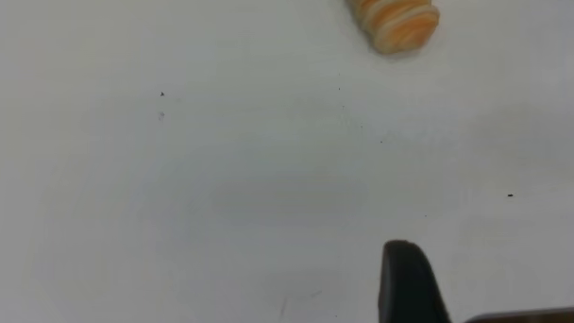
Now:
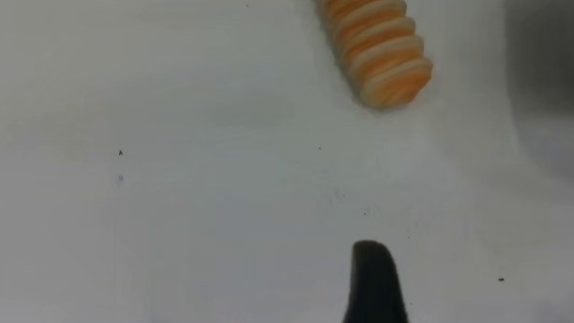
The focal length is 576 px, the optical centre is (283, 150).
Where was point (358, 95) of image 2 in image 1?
[373, 46]
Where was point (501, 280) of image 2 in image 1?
[510, 196]
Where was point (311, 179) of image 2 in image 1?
[332, 115]
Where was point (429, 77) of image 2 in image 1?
[436, 23]
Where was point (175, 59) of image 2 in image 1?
[210, 20]
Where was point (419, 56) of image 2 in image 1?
[427, 3]
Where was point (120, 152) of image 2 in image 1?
[161, 93]
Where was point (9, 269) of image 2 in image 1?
[66, 189]
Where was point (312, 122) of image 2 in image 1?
[333, 68]
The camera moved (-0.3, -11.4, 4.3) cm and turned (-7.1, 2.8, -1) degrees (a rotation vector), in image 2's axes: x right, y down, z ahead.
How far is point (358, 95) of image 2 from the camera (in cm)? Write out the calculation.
Same point in image 1: (373, 46)
Lens distortion: small
Without the rotation = (373, 46) rotated by (7.1, -2.8, 1) degrees = (349, -27)
Disparity in y = -27 - 95 = -122 px
Pixels from centre = -27 - 150 = -177 px
Depth = (focal length × move down - pixels from centre × move ahead) / disparity = (576 × (-11.4) - (-177) × 4.3) / (-122) = (-6566.4 - (-761.1)) / (-122) = -5805.3 / (-122) = 47.6 cm
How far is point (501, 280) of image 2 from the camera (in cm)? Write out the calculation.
Same point in image 1: (510, 196)
Lens distortion: small
Without the rotation = (510, 196) rotated by (7.1, -2.8, 1) degrees = (477, 128)
Disparity in y = 128 - 280 = -152 px
Pixels from centre = 128 - 150 = -22 px
Depth = (focal length × move down - pixels from centre × move ahead) / disparity = (576 × (-11.4) - (-22) × 4.3) / (-152) = (-6566.4 - (-94.6)) / (-152) = -6471.8 / (-152) = 42.6 cm
